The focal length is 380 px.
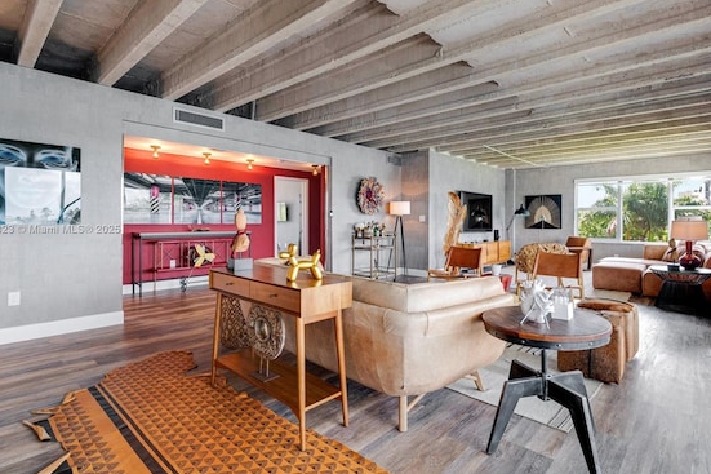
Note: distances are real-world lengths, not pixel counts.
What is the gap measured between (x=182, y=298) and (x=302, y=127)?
10.2 ft

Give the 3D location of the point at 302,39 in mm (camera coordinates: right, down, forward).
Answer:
(-492, -1853, 3545)

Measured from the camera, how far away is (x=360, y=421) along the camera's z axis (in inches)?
87.3

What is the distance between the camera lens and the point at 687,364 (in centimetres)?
298

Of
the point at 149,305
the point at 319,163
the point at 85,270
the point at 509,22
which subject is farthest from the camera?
the point at 319,163

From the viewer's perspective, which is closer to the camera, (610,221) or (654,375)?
(654,375)

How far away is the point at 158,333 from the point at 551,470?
3645 mm

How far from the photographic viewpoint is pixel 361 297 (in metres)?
2.27

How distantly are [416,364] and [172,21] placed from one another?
2860 millimetres

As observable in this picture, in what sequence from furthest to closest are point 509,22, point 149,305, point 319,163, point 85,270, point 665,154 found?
point 665,154 > point 319,163 > point 149,305 > point 85,270 > point 509,22

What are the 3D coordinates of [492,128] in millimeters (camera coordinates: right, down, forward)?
(2219, -1760, 6052)

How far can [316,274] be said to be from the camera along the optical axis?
87.2 inches

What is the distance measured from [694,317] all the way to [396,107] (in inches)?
180

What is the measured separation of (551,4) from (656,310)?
4150 millimetres

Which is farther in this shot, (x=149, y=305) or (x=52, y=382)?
(x=149, y=305)

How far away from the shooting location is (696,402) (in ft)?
7.73

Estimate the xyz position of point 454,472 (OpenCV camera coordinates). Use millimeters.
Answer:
(460, 1082, 1761)

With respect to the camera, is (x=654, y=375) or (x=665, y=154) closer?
(x=654, y=375)

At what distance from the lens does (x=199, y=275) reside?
685cm

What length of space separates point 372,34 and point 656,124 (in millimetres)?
5172

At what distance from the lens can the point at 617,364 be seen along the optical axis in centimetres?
263

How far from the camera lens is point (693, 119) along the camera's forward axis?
209 inches

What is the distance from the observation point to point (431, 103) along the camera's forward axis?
4978 mm
